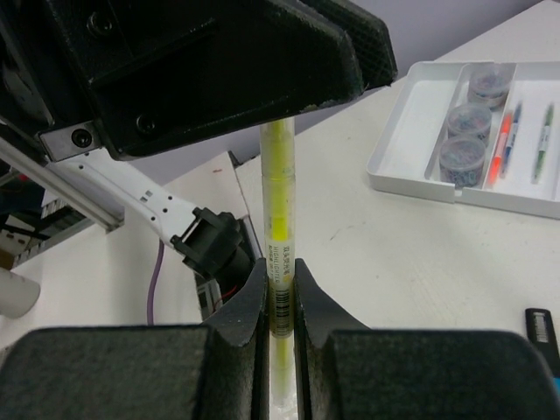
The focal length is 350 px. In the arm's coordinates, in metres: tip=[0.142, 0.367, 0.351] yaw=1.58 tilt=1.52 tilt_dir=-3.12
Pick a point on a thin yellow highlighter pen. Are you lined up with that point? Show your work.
Thin yellow highlighter pen: pixel (276, 133)
Spot straight below the gripper: (283, 256)
Error right in the picture ≈ 0.024 m (as if seen from straight overhead; perspective puts the point's pixel left of the landing spot)
Error up in the picture ≈ -0.003 m
Picture right, in the arm's axes = (cos(yaw), sin(yaw)) = (cos(1.58), sin(1.58)) = (-0.009, 1.000)
Picture up, in the arm's axes = (-sin(yaw), cos(yaw)) = (-1.000, -0.009)
Move = error right × picture right + error up × picture up = 0.024 × (-0.009, 1.000) + (-0.003) × (-1.000, -0.009) = (0.003, 0.024) m
Goal = tip + move = (0.142, 0.367) + (0.003, 0.024) = (0.145, 0.391) m
Length of the move = √(0.003² + 0.024²) = 0.024 m
Lined up (within 0.02 m)? 0.024 ≥ 0.02, so no
